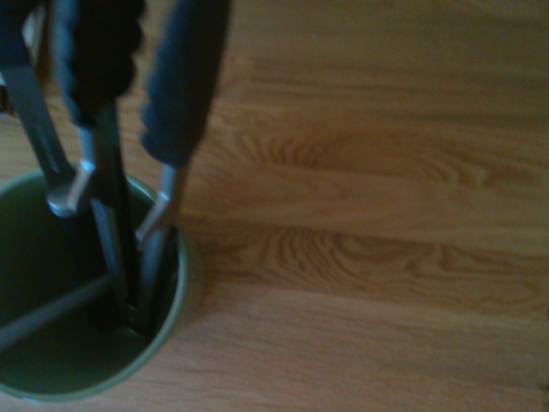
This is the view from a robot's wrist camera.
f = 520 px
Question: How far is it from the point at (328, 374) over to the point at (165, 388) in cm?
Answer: 12cm

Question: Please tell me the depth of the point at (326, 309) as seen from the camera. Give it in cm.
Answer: 39cm

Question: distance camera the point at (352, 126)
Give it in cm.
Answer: 41cm

